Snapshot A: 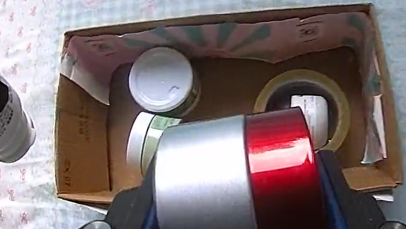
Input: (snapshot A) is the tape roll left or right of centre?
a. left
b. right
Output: b
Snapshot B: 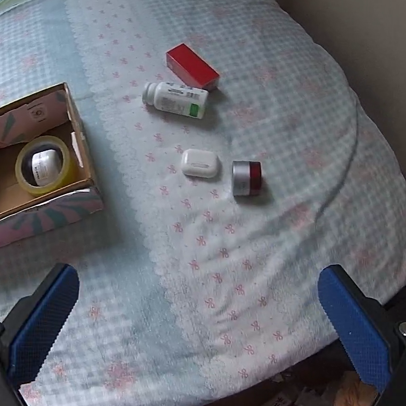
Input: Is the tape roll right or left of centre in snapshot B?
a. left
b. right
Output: a
